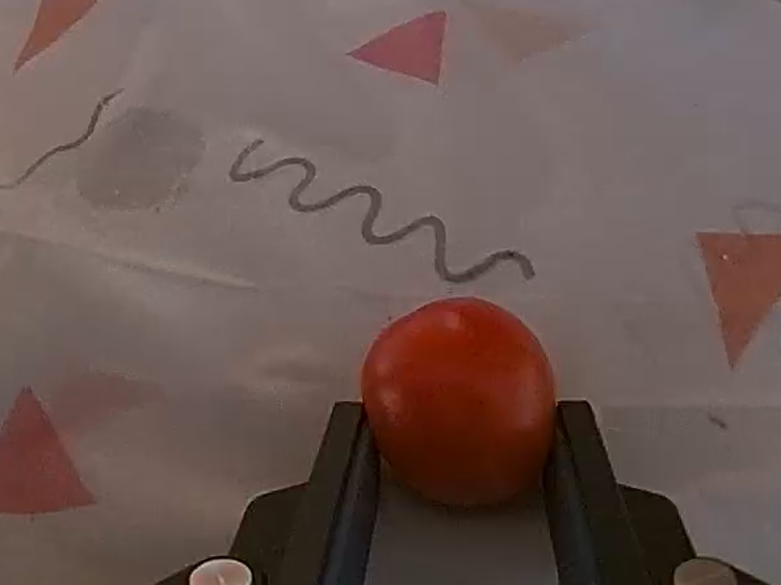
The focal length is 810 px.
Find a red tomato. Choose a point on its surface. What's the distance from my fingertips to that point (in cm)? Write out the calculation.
Where the fingertips would meet: at (466, 430), depth ≈ 12.9 cm
Red tomato: at (461, 398), depth ≈ 10.9 cm
Ahead = object depth − fingertip depth = 10.9 − 12.9 = -2.0 cm
Right of the fingertips ≈ -0.1 cm
Down from the fingertips ≈ -1.0 cm
Total distance = √(ahead² + right² + down²) = √((-2.0)² + (-0.1)² + (-1.0)²) = 2.2 cm
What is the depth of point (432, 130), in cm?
17.2
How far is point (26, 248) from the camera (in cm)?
15.4
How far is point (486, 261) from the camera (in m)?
0.150
